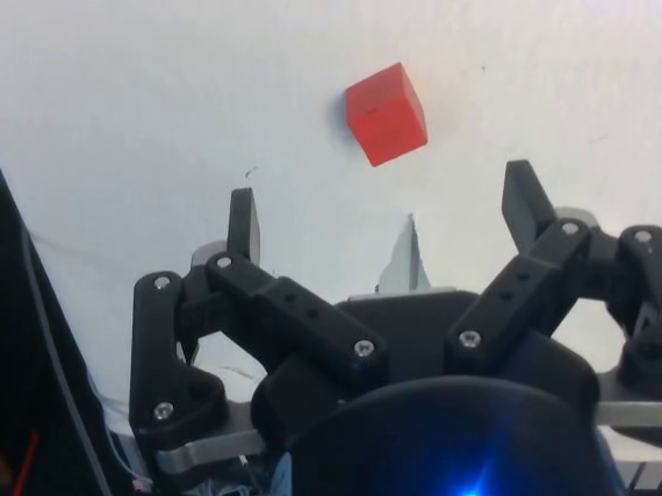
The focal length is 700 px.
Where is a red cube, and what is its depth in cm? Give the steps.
Pixel: (386, 113)
Endpoints: (365, 79), (403, 154)
Size in the image = sqrt((403 - 365)^2 + (154 - 79)^2) = 84 px
Actual size: about 6.7 cm
Depth = focal length * actual size / size in the image = 700 * 6.7 / 84 = 55.8 cm
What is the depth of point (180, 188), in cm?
66.2
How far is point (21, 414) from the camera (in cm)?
125.0
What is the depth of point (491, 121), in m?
0.59
